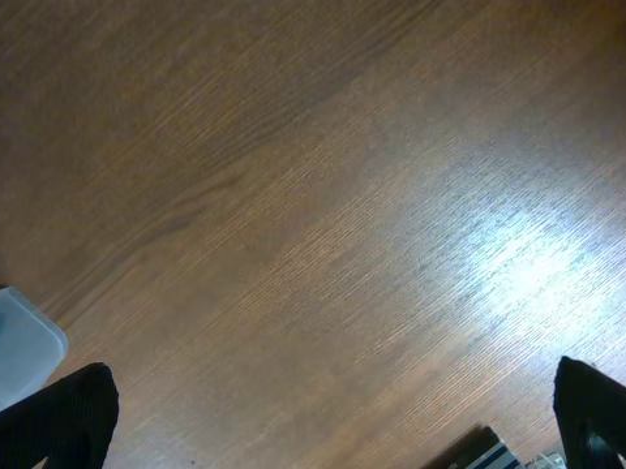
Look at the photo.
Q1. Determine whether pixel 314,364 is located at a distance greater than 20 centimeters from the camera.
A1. yes

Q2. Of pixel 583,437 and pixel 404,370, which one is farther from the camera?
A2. pixel 404,370

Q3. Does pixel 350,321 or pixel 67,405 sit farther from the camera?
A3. pixel 350,321

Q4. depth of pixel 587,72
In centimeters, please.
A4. 33.0 centimeters

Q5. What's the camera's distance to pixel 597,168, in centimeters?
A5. 34.6 centimeters

